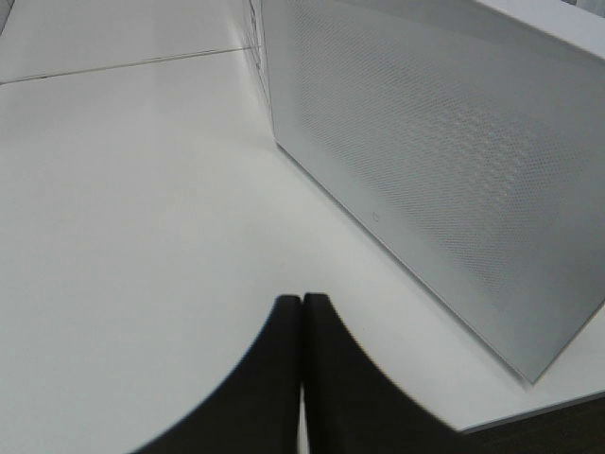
Are the camera and the microwave near column 455, row 160 separated by more than 62 cm?
A: No
B: Yes
Answer:
A: No
Are the camera and the point at column 401, row 435 separated by more than 10 cm?
A: Yes
B: No
Answer:
B: No
Are the camera and the point at column 317, row 318 separated by more than 20 cm?
A: Yes
B: No
Answer:
B: No
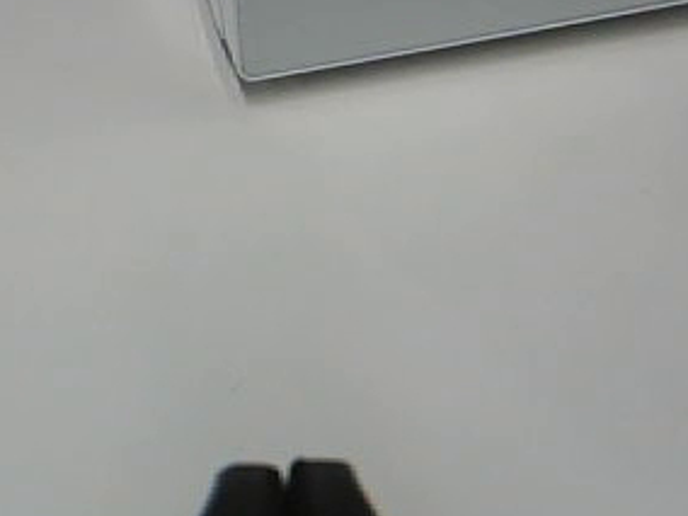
Are the camera and the point at column 197, row 473 separated by more than 20 cm?
A: No
B: Yes
Answer:
B: Yes
Are the camera and the point at column 8, row 507 separated by more than 86 cm?
A: No
B: Yes
Answer:
A: No
Are the camera and the point at column 173, row 158 separated by more than 30 cm?
A: Yes
B: No
Answer:
A: Yes
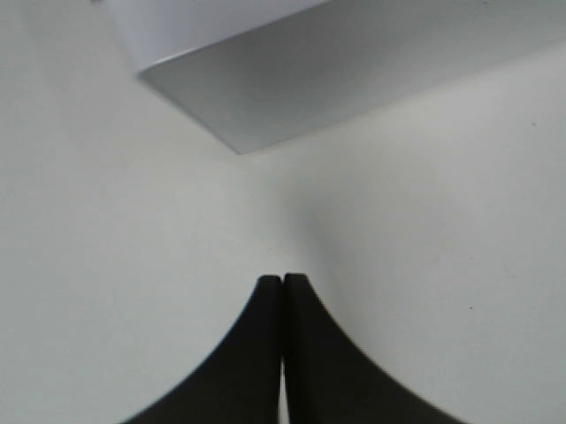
Are the camera and the point at column 192, row 378 separated by more than 2.9 cm?
A: Yes
B: No
Answer:
A: Yes
Are the camera and the point at column 117, row 222 separated by more than 18 cm?
A: Yes
B: No
Answer:
A: Yes
Are the camera and the point at column 559, row 104 separated by more than 20 cm?
A: Yes
B: No
Answer:
A: Yes
